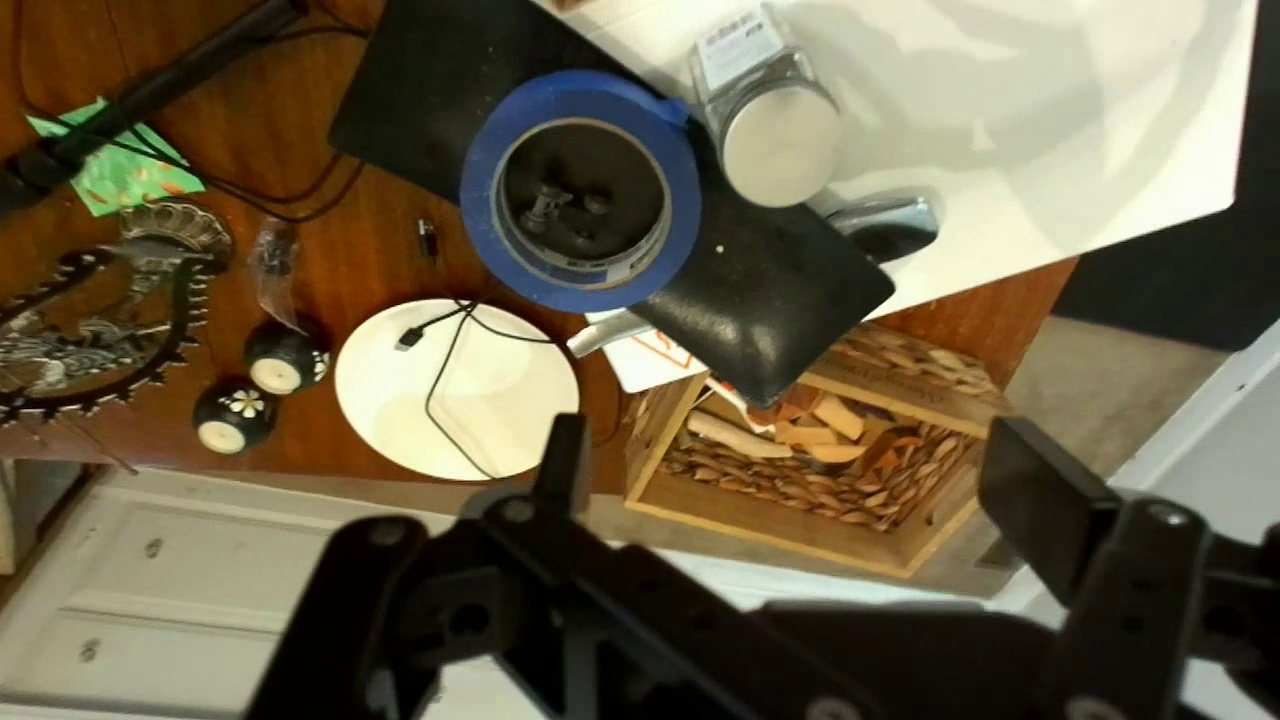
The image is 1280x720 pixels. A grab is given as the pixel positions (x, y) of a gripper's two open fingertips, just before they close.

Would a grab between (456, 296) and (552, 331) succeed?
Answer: Yes

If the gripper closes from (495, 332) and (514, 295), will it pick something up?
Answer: Yes

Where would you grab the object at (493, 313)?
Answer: [[490, 333], [511, 291]]

